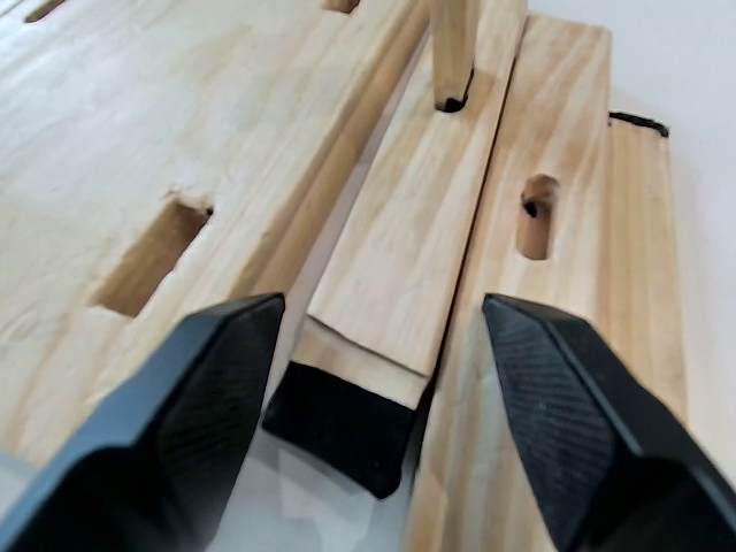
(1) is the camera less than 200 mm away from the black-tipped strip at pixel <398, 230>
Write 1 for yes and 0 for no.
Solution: 1
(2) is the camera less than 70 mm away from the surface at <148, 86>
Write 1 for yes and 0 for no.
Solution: 0
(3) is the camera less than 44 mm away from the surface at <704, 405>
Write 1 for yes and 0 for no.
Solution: 0
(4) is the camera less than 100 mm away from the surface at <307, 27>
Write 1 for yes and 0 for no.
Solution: 0
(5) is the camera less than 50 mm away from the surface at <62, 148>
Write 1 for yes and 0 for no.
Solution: 0
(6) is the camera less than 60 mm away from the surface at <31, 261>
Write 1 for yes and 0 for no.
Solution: 0
